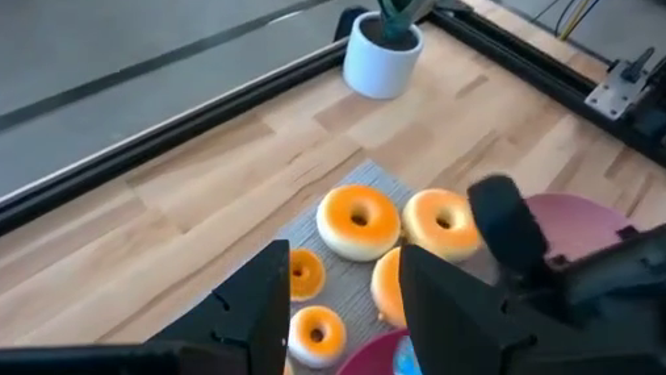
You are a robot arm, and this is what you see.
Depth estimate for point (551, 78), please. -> 26.4 inches.
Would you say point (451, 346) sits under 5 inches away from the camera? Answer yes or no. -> Yes.
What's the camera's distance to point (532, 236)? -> 9.5 inches.
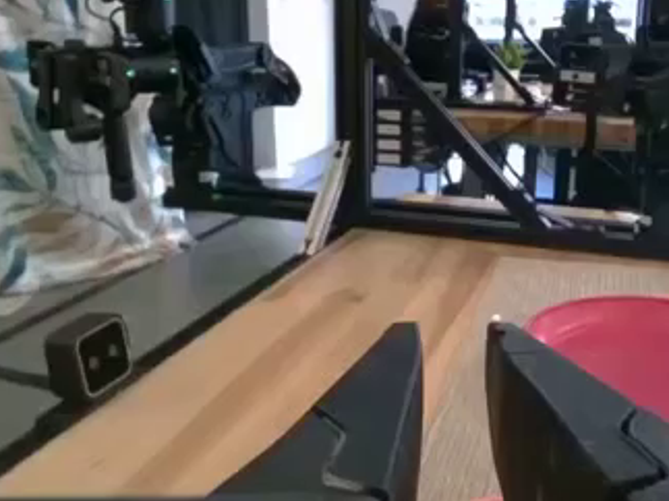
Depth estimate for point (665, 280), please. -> 25.2 inches.
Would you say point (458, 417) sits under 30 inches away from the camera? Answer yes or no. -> Yes.
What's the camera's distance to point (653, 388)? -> 17.3 inches.
